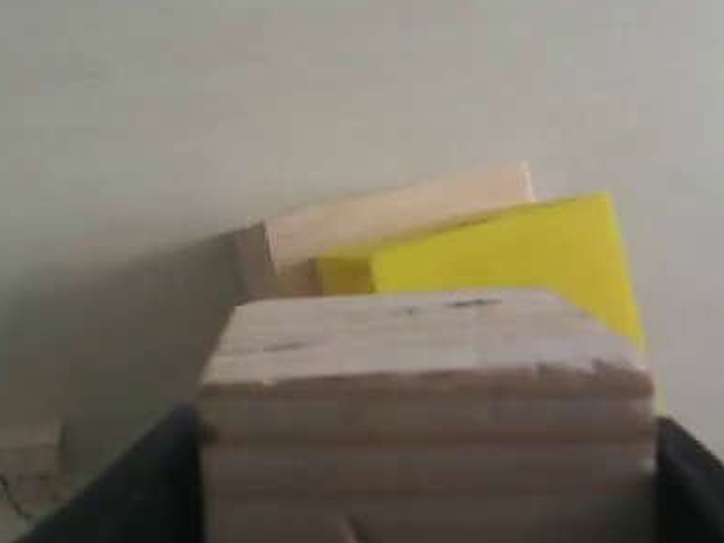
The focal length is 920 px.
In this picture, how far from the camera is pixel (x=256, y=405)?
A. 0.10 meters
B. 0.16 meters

A

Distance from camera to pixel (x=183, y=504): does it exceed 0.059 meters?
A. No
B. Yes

B

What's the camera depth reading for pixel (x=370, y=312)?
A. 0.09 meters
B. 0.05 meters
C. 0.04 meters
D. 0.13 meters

D

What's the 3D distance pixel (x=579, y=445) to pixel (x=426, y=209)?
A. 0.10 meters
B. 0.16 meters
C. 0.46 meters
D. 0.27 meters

B

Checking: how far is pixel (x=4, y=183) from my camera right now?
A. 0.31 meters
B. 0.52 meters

A

